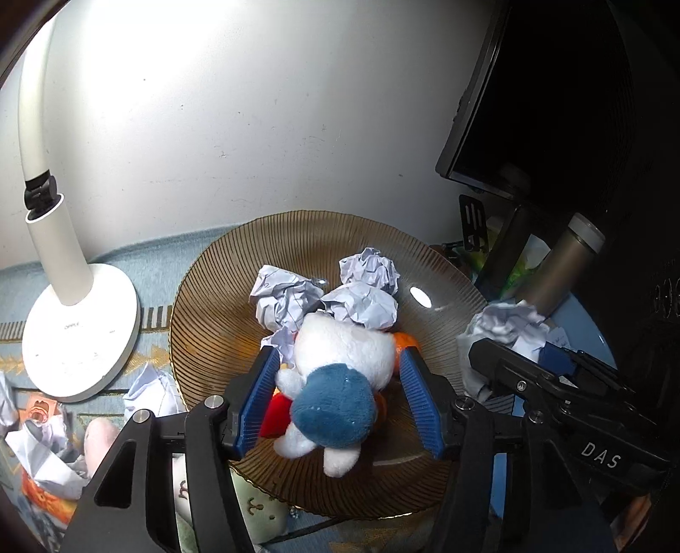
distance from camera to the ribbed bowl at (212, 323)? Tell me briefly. Its depth is about 7.1 inches.
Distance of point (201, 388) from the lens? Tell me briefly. I'd estimate 5.2 inches.
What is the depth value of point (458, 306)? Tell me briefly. That's 10.0 inches.
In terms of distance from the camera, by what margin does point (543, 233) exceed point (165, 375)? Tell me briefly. That's about 7.3 inches.
